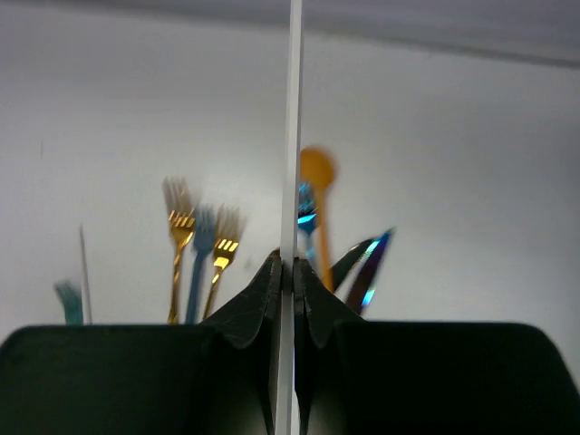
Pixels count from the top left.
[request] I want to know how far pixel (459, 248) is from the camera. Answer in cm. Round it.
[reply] 31 centimetres
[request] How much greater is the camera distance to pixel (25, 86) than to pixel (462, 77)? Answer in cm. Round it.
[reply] 7 centimetres
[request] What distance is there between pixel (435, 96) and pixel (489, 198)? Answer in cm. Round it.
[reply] 11 centimetres
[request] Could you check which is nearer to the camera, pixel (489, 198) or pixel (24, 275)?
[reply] pixel (489, 198)
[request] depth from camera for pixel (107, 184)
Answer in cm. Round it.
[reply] 37 centimetres
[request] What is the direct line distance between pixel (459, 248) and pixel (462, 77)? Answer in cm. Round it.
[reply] 16 centimetres
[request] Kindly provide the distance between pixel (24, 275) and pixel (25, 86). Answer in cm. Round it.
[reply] 21 centimetres
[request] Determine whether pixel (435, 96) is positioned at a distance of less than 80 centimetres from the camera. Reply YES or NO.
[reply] YES
